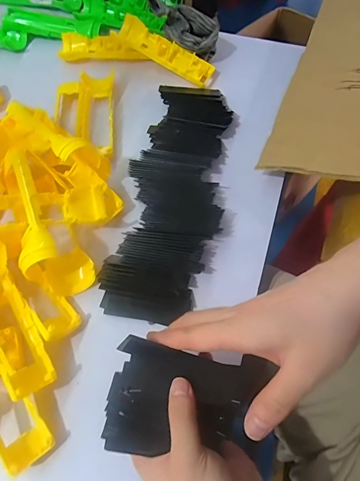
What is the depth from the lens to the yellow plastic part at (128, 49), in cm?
52.5
